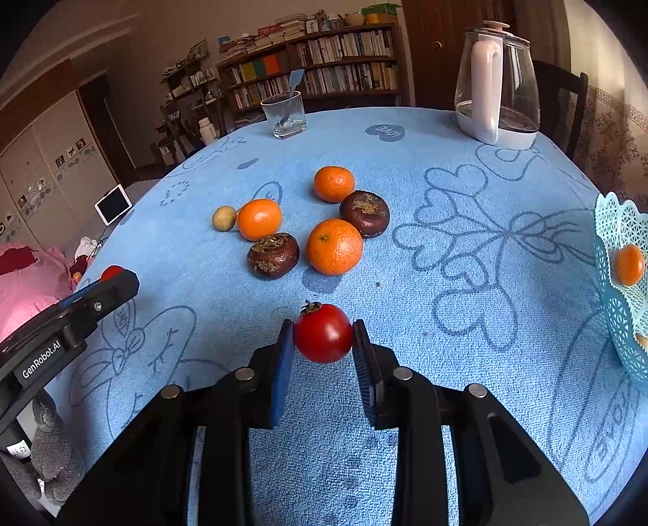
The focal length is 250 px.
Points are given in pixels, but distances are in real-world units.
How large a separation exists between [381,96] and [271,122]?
156.8 cm

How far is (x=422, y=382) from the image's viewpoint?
0.069 m

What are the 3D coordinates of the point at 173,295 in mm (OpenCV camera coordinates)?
(-137, 28, 200)

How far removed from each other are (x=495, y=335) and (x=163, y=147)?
3.931 metres

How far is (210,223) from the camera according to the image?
10.23 inches

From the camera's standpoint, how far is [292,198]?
257 mm

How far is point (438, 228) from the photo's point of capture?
0.188 m

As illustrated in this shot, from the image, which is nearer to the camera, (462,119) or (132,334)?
(132,334)

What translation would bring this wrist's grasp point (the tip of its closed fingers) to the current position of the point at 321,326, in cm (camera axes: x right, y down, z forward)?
(-0.1, -0.9, -1.9)

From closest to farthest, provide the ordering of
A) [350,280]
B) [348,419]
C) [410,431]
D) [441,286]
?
[410,431] < [348,419] < [441,286] < [350,280]

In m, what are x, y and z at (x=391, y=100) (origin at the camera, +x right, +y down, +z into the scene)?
(0.515, -1.204, 1.483)

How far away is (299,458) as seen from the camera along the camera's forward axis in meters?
0.102

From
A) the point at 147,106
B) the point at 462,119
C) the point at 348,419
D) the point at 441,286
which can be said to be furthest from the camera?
the point at 147,106

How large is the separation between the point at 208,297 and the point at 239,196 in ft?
0.473

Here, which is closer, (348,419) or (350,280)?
(348,419)

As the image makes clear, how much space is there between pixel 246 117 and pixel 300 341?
2.552m

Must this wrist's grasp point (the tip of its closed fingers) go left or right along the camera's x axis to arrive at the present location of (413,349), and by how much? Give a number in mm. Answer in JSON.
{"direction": "right", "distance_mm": 53}

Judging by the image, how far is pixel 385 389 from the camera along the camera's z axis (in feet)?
0.234

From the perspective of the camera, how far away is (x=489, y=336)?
0.402ft

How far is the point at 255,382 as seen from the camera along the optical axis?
0.242ft

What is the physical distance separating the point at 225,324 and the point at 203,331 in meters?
0.020

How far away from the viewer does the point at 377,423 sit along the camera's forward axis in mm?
63

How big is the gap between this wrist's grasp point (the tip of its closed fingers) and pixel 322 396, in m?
0.038

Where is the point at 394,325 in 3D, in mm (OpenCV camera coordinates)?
(45, 37, 145)

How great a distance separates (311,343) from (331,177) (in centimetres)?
16.0

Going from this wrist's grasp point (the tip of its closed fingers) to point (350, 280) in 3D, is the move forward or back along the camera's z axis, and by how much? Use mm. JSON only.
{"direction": "forward", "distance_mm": 47}
